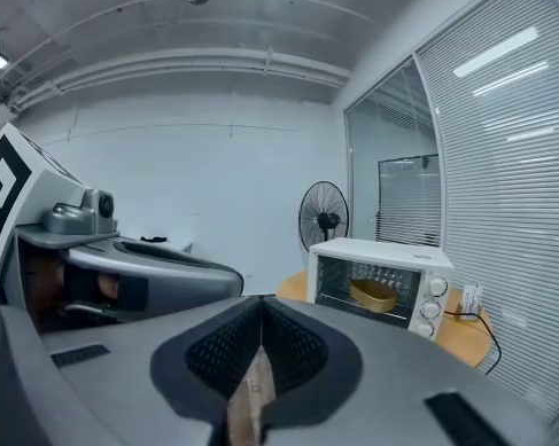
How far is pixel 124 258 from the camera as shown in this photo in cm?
7.5

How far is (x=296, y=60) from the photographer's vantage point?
1.41 metres

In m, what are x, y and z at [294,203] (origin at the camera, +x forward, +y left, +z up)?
(2.087, -0.182, 0.235)

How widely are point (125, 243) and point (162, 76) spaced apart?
280.3 centimetres

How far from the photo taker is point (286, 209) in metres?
2.07

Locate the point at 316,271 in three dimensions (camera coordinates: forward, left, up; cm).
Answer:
(58.5, -12.6, -16.5)

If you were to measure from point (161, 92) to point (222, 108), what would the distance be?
0.87 meters

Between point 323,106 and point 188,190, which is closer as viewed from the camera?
point 188,190

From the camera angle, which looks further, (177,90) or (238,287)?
(177,90)

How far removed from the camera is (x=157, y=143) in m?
1.65

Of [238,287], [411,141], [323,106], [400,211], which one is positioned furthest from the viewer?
[323,106]

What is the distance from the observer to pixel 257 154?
1948mm

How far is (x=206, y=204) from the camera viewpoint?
184.4cm

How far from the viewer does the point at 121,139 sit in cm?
150.7

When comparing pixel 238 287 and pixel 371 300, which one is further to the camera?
pixel 371 300

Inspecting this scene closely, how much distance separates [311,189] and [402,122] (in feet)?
3.48

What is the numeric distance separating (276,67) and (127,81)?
2040mm

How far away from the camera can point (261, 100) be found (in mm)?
1909

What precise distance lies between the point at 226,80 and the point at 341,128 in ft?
5.29

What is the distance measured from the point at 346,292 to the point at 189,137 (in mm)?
2135

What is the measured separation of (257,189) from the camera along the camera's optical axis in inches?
77.76

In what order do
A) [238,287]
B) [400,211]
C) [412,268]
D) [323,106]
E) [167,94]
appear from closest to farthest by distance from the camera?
[238,287], [412,268], [400,211], [167,94], [323,106]

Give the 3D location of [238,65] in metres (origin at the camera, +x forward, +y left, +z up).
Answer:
(1.422, 0.419, 1.695)
